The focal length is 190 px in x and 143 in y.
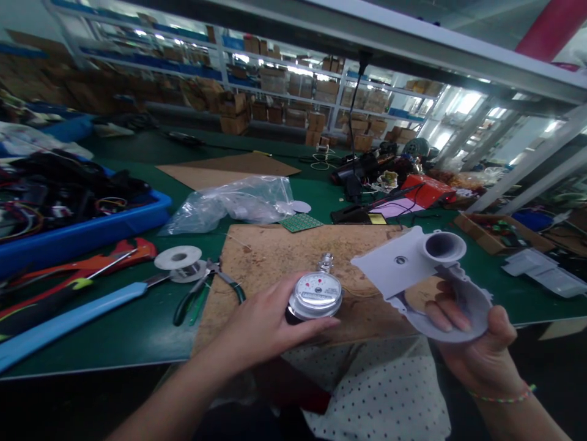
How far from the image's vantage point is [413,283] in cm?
17.1

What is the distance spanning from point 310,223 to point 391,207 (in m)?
0.32

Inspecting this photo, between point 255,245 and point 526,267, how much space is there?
25.43 inches

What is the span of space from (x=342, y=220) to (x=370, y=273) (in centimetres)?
32.7

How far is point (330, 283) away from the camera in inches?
9.89

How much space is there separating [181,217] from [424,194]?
0.72 metres

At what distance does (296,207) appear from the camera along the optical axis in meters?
0.58

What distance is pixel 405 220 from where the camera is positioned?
54.6cm

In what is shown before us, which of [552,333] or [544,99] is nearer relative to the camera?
[544,99]

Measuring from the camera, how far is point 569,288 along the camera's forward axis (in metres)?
0.29

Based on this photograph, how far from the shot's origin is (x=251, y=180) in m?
0.46

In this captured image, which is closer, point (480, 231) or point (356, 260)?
point (356, 260)

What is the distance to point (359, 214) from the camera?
48.8cm

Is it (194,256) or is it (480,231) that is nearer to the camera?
(194,256)

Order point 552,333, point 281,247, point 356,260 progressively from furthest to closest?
1. point 552,333
2. point 281,247
3. point 356,260

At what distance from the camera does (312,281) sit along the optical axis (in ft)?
0.84

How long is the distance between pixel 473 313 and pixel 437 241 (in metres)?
0.12

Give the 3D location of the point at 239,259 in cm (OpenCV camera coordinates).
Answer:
(-9.6, 9.8, 38.9)

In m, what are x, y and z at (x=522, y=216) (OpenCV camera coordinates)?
(0.888, -0.023, 0.560)

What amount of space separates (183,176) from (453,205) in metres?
0.93

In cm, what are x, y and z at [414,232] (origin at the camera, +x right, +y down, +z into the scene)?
(12.8, 1.7, 17.8)

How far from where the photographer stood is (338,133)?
3868mm

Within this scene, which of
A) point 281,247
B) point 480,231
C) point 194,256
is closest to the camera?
point 194,256
